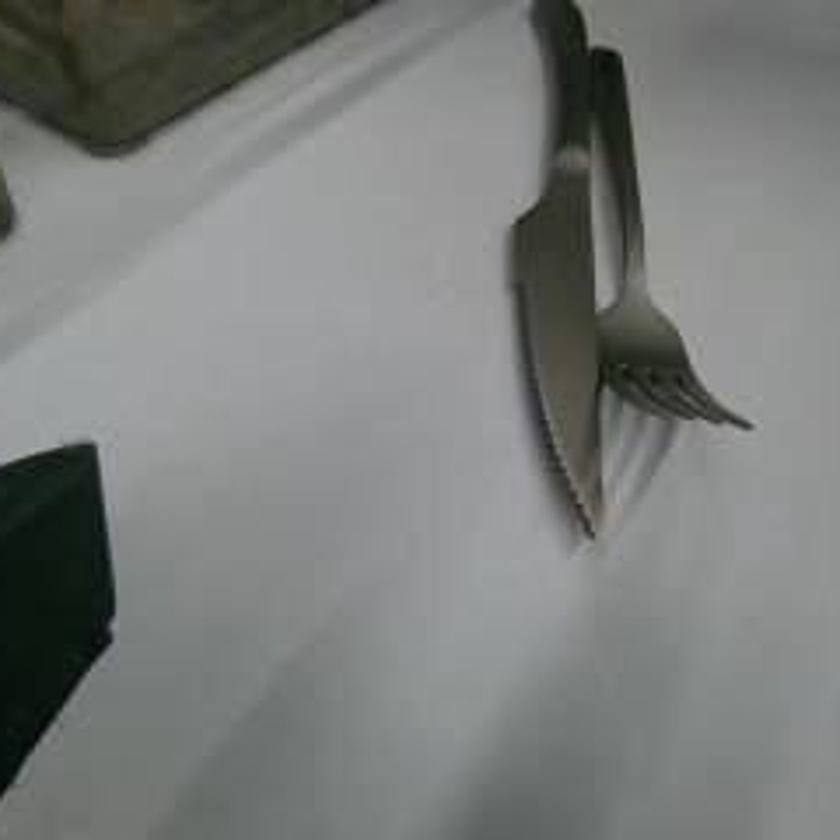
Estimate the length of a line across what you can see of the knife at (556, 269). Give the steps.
Real size ≈ 2.1 cm
Edges: (515, 271), (592, 268)
Size in the image = √((592 − 515)² + (271 − 268)²) = 77 px
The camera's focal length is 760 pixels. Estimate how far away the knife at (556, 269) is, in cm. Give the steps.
Depth = focal length × real size ÷ size in the image = 760 × 2.1 ÷ 77 = 20.7 cm
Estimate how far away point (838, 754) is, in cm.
13.4
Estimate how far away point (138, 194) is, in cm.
20.2
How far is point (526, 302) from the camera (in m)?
0.188
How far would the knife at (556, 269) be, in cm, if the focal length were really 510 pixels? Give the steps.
Depth = focal length × real size ÷ size in the image = 510 × 2.1 ÷ 77 = 13.9 cm
